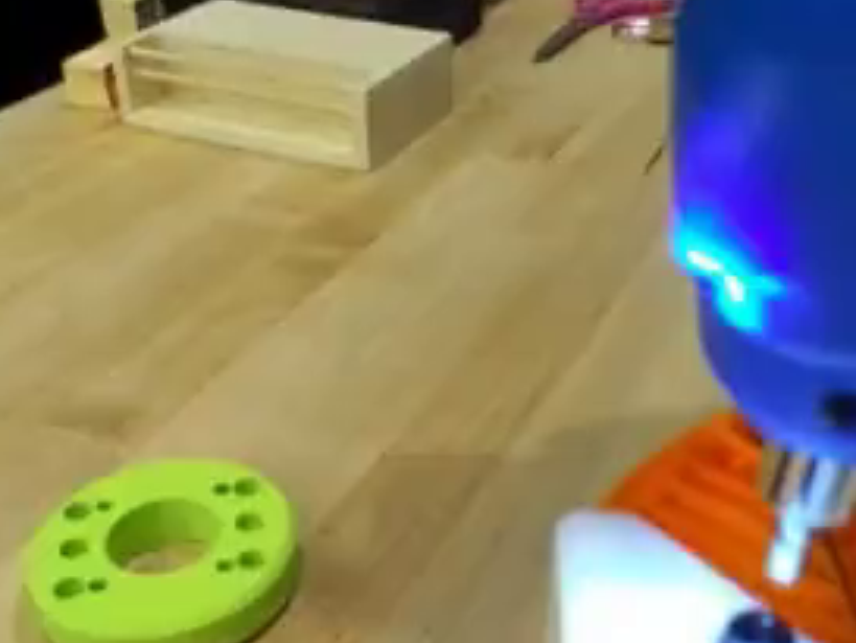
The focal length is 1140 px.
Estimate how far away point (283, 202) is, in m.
0.65
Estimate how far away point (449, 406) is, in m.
0.48
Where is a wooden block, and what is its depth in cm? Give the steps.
Position in the image: (249, 76)
Edge pixels: (119, 58), (451, 108)
Size in pixels = √((451 - 119)² + (108 - 58)²) = 336 px
Physical size ≈ 21.5 cm
Distance from the camera = focal length × physical size / size in pixels = 1140 × 21.5 / 336 = 72.9 cm
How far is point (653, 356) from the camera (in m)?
0.52
